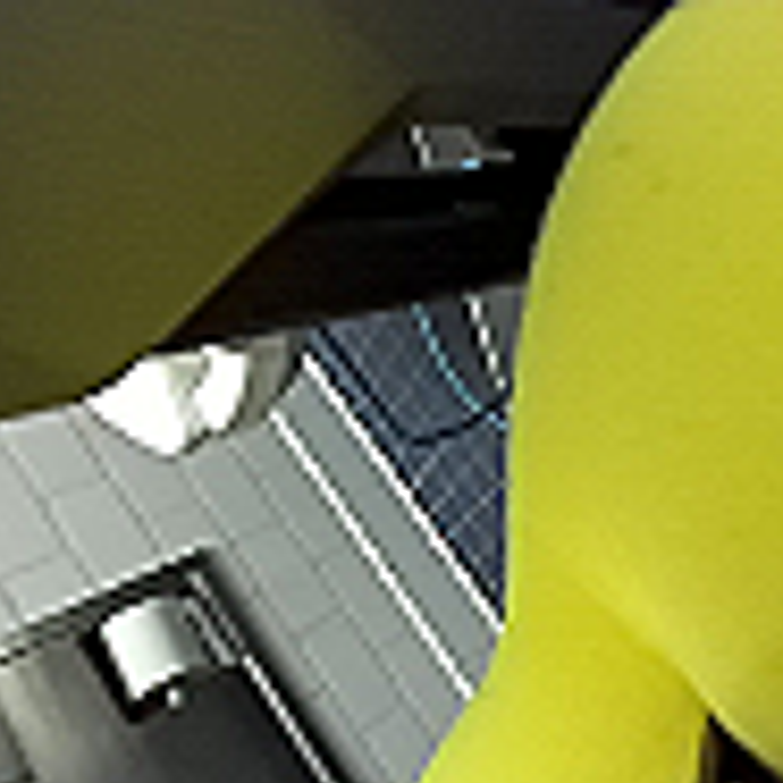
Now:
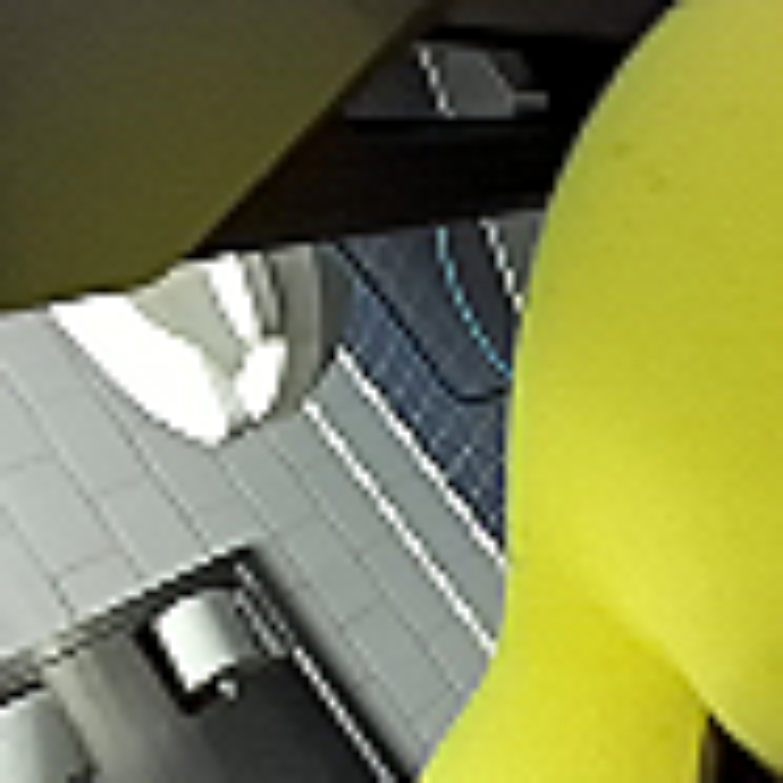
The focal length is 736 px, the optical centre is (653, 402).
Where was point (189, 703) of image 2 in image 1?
[134, 711]
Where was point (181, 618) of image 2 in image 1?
[128, 626]
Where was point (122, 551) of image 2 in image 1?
[71, 553]
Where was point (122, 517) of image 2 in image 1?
[73, 519]
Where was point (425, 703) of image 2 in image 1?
[374, 717]
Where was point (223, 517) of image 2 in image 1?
[179, 524]
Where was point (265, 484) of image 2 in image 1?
[223, 491]
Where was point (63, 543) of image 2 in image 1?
[10, 543]
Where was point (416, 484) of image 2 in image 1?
[375, 491]
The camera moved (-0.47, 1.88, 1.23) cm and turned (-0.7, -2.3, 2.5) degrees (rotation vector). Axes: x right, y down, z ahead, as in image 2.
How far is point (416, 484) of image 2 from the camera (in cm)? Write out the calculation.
Same point in image 1: (375, 491)
Lens distortion: small
Corrected for the turn = (375, 491) rotated by (0.7, 2.3, -2.5) degrees = (413, 492)
Parallax in y = 492 - 484 = 8 px, too small to triangulate
Depth ≈ 114.1 cm
